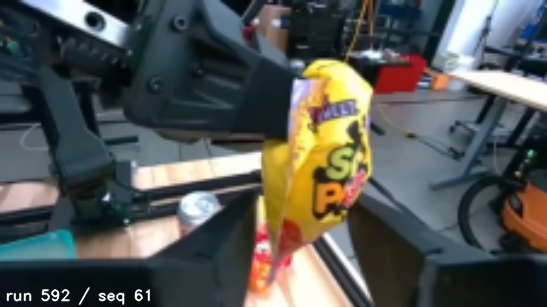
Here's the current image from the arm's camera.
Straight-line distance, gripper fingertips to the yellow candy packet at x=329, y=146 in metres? 0.034
